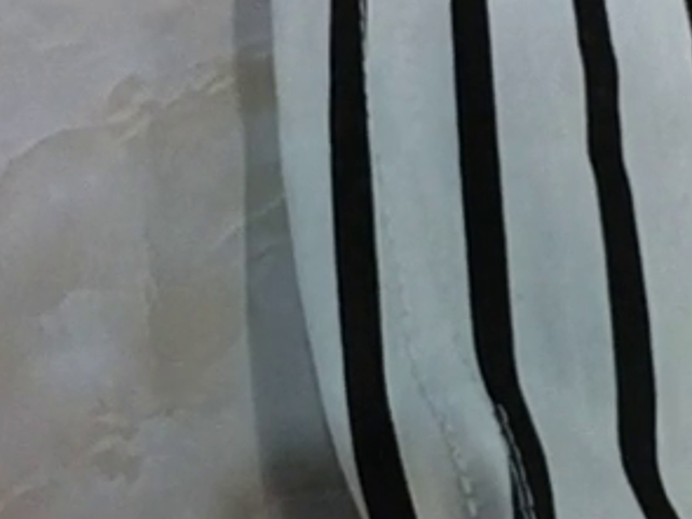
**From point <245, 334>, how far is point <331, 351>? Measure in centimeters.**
1.3

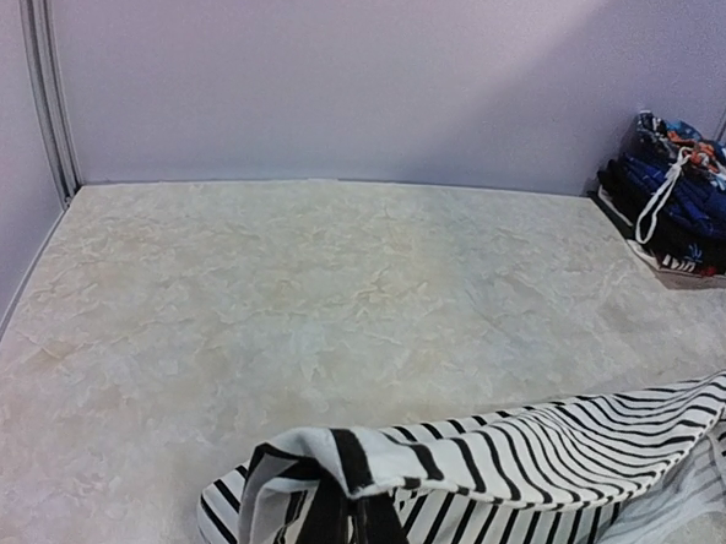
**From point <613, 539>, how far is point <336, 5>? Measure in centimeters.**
61.0

